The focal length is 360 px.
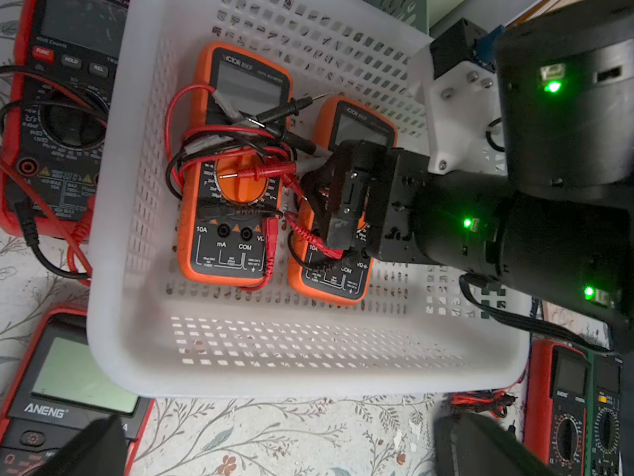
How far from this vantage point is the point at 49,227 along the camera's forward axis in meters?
0.202

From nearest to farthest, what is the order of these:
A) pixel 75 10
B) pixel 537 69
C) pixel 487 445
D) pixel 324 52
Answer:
pixel 487 445, pixel 537 69, pixel 75 10, pixel 324 52

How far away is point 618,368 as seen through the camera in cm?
56.4

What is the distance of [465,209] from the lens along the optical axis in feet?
0.707

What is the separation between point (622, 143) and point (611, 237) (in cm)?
4.3

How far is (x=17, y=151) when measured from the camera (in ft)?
0.638

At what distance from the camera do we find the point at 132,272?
0.624 feet

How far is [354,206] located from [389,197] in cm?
2.6

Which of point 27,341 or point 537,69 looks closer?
point 537,69

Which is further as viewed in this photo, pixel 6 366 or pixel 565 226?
pixel 6 366

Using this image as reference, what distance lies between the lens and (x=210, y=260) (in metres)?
0.260

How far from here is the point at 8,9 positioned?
9.47 inches

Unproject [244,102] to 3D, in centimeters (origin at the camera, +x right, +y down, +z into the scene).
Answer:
(-5.8, -10.0, 27.6)

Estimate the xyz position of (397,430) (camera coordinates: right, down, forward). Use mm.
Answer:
(82, 187, 384)

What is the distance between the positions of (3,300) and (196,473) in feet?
0.614

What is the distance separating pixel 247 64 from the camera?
279mm

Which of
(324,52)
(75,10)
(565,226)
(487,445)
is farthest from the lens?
(324,52)

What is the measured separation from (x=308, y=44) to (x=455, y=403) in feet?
1.254

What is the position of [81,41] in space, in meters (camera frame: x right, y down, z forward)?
(-0.156, -0.122, 0.221)

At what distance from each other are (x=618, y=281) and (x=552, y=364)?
0.393m

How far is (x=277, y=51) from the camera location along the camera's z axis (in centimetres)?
28.9

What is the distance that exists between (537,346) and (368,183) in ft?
1.286

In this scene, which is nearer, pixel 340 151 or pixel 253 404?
pixel 340 151
